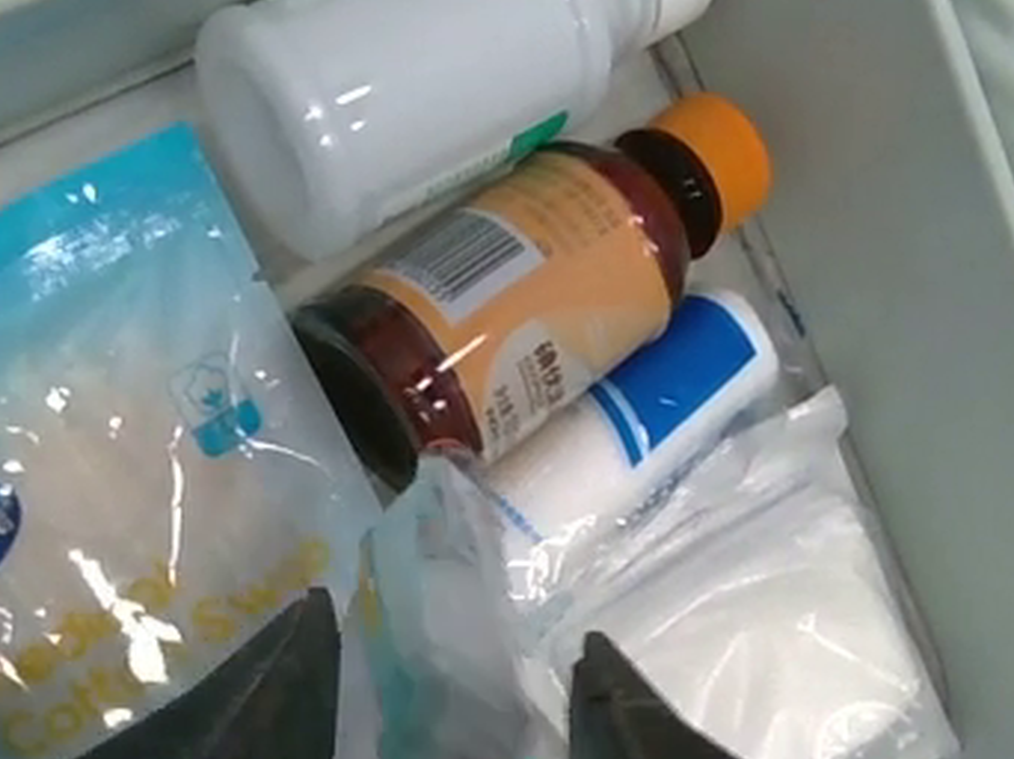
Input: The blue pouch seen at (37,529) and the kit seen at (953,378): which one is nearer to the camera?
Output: The blue pouch
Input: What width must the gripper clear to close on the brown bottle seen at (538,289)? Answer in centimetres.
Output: 4.1 cm
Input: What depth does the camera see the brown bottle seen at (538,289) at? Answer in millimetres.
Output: 207 mm
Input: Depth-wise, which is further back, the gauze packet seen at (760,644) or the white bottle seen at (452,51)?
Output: The gauze packet
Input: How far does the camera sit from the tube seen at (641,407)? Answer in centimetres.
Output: 23.5 cm
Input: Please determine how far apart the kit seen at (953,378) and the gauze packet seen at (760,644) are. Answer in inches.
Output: 2.8 in
